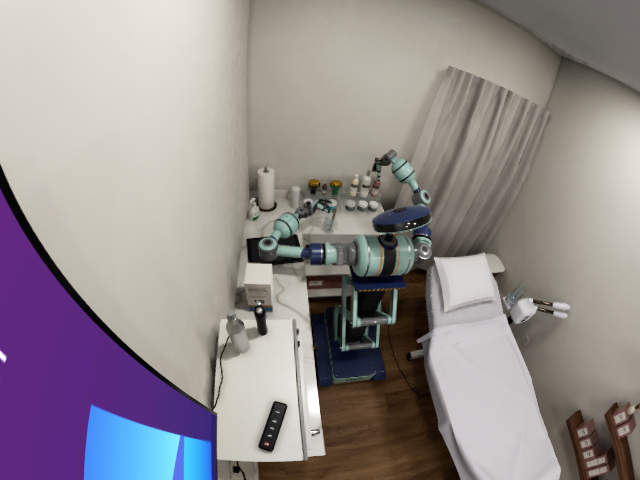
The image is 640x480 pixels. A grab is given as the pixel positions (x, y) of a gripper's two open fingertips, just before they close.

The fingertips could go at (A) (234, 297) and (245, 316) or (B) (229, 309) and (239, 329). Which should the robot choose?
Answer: B

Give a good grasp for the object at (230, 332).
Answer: [[220, 323], [244, 318]]

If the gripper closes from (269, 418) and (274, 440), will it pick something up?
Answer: No

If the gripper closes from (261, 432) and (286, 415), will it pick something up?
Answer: No

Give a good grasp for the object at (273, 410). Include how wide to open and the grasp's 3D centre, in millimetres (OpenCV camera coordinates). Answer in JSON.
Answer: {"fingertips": [[261, 422], [284, 430]], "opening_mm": 66, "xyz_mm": [-127, 506, 578]}

